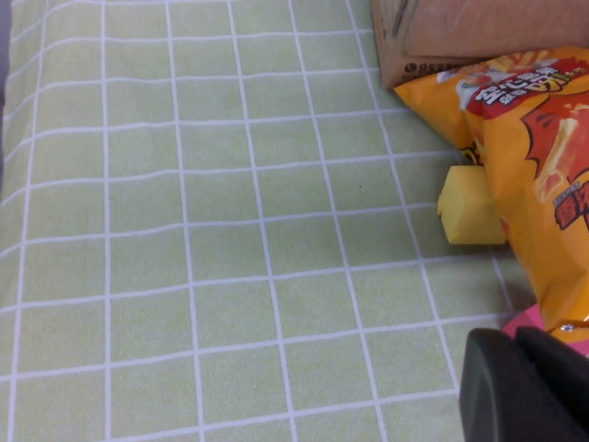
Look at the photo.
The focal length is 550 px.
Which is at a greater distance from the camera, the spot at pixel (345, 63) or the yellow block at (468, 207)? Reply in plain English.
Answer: The spot at pixel (345, 63) sits farther back.
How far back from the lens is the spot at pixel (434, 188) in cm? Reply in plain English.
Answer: Close to 38.6 cm.
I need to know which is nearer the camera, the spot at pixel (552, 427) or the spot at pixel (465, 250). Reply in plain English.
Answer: The spot at pixel (552, 427) is closest.
